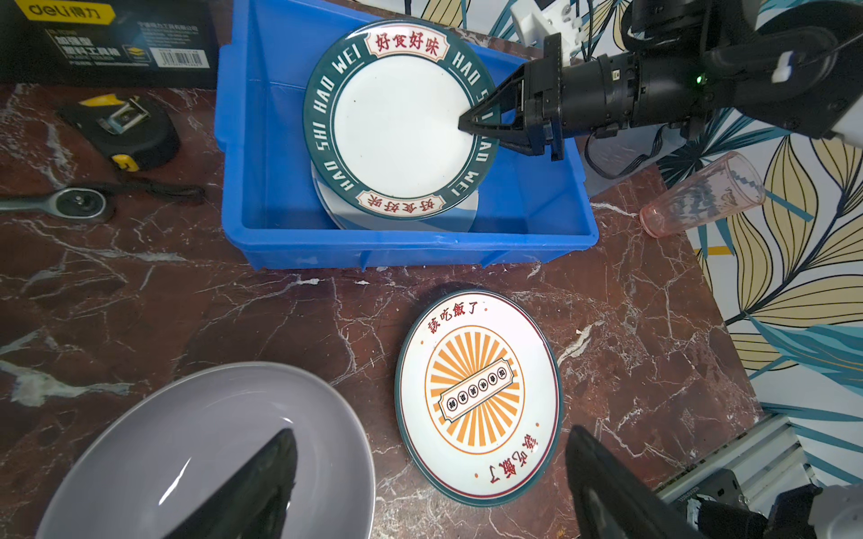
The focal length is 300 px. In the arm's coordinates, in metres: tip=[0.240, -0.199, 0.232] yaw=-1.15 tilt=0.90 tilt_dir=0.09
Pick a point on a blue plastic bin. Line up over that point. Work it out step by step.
Blue plastic bin: pixel (535, 221)
Going straight down, the gripper lands at: (353, 415)
Gap right in the image ≈ 0.240 m
Gap up in the image ≈ 0.222 m
Image right, in the arm's axes = (cos(yaw), sin(yaw)) = (cos(-1.15), sin(-1.15)) = (0.408, -0.913)
Image up, in the arm's axes = (-sin(yaw), cos(yaw)) = (0.913, 0.408)
Move = gap right × image right + gap up × image up = 0.240 × (0.408, -0.913) + 0.222 × (0.913, 0.408) = (0.301, -0.129) m
New position = tip + move = (0.240, -0.199) + (0.301, -0.129) = (0.541, -0.328) m
Distance to move = √(0.301² + (-0.129)²) = 0.327 m
Already lined up (within 0.02 m)? 0.327 ≥ 0.02, so no
